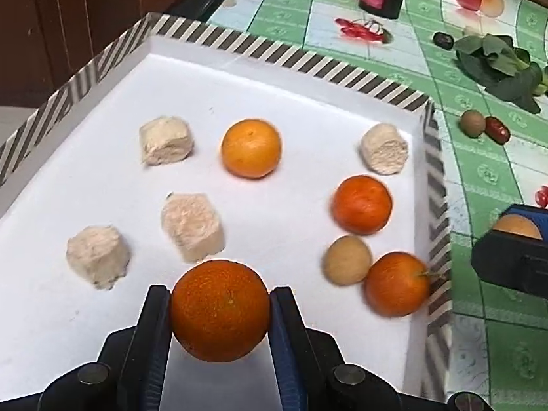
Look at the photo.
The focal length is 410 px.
Sliding the small brown round fruit at pixel (348, 259) straight sideways in the image until it meets the brighter orange at pixel (250, 149), which direction would it travel: right or left?
(A) right (B) left
B
If the image were rotated 180 degrees, which side of the small brown round fruit at pixel (348, 259) would the brighter orange at pixel (250, 149) be on, left or right?
(A) right (B) left
A
